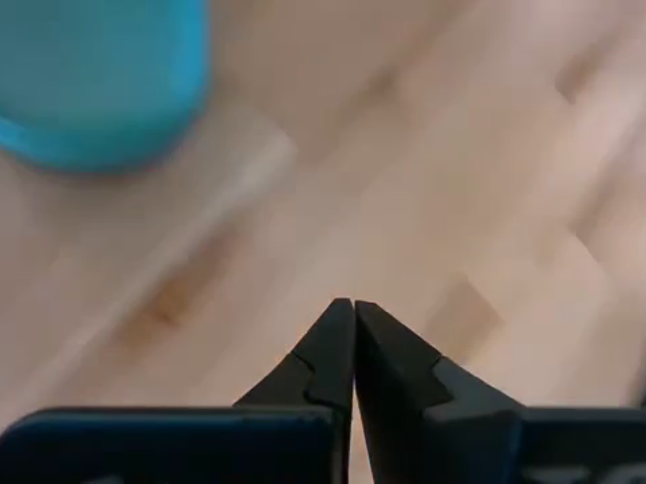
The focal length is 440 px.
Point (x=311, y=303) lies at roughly 17 cm from the camera.
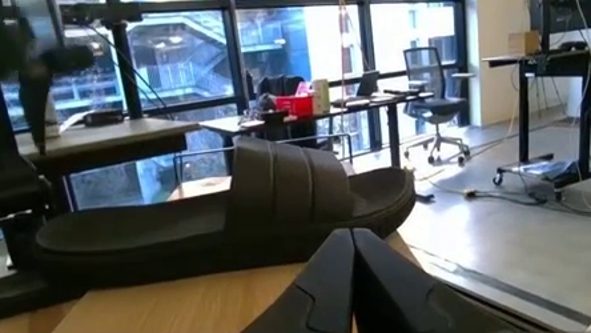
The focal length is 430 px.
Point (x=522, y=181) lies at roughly 326 cm from the camera.
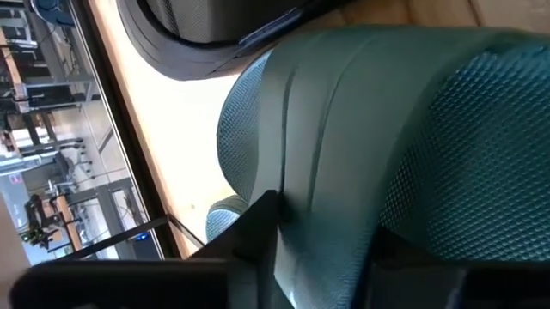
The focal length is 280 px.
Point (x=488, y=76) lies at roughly 7 cm from the camera.
